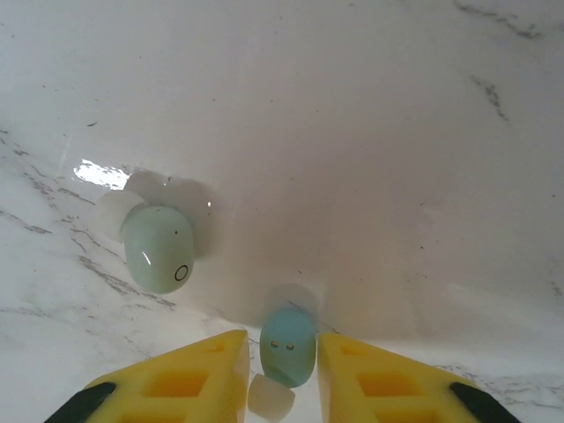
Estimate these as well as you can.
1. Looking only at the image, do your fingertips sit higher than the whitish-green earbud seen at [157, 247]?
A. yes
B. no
B
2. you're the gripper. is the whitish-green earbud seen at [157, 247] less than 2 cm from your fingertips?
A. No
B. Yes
A
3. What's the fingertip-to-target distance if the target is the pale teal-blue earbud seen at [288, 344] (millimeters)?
4 mm
